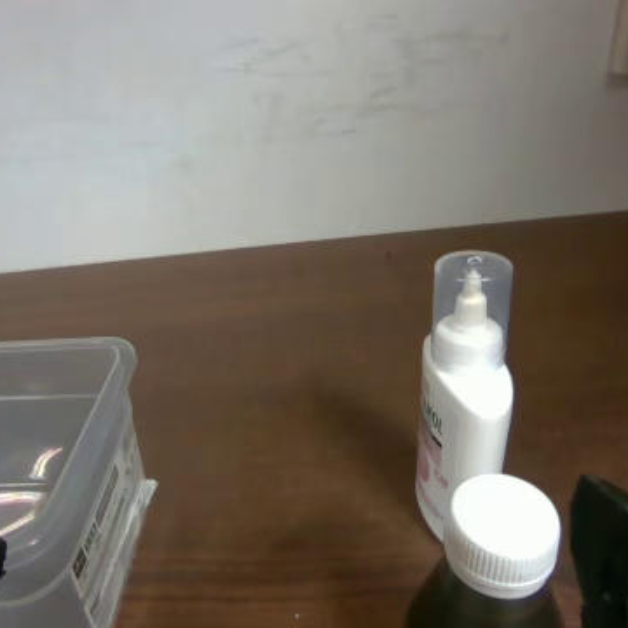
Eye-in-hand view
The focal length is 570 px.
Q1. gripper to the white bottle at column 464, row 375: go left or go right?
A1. right

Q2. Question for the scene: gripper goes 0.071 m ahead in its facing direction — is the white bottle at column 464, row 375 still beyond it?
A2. Yes

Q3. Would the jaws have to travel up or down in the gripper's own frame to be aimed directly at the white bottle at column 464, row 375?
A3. Down

